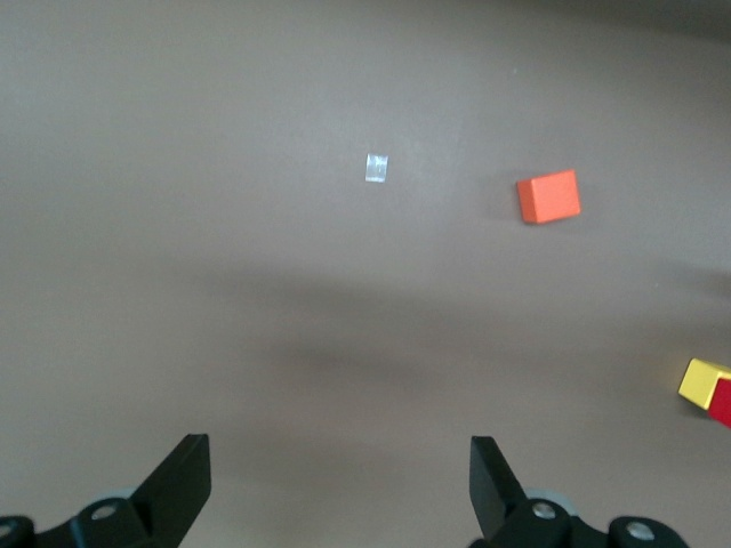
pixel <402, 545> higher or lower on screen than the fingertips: lower
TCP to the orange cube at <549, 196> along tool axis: 33.4cm
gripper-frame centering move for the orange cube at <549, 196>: right: 20.9cm; up: 12.4cm
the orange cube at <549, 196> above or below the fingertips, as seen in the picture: above
